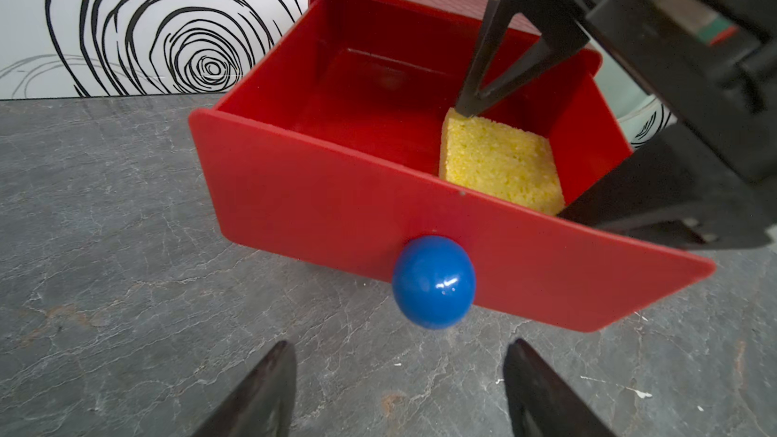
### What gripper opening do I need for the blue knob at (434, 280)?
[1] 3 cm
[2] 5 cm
[1]

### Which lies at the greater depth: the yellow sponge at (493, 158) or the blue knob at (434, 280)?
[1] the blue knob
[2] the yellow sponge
[2]

